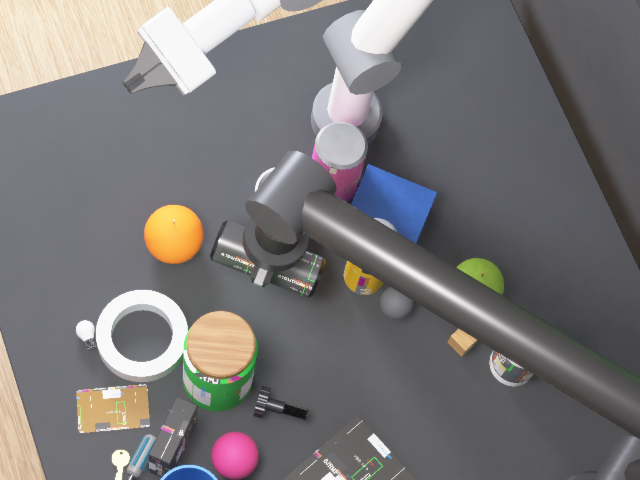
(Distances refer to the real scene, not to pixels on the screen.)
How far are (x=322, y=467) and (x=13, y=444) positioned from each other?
0.817 metres

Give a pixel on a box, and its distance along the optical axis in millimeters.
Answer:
(173,437), 1640 millimeters

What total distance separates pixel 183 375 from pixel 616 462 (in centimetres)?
52.1

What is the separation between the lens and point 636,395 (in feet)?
4.584

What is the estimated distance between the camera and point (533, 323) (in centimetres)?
143.5

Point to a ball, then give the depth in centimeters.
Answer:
(395, 304), 178.1 centimeters

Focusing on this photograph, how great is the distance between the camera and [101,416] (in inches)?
68.12

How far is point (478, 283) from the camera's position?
1462 mm

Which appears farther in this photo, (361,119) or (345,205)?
(361,119)

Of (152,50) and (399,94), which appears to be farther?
(399,94)

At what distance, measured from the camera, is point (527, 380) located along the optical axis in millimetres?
1790

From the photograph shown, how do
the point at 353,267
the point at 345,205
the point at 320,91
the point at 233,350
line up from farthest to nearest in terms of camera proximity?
the point at 320,91 > the point at 353,267 > the point at 233,350 > the point at 345,205

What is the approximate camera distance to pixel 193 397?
1.725m

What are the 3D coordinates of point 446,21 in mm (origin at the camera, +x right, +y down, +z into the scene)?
(177, -306, 1994)

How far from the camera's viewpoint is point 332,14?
1.980 metres

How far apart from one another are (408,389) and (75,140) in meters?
0.543

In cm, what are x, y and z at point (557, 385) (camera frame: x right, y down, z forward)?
(23.8, 14.6, 142.8)

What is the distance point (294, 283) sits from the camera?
1712mm

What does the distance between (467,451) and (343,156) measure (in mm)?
396
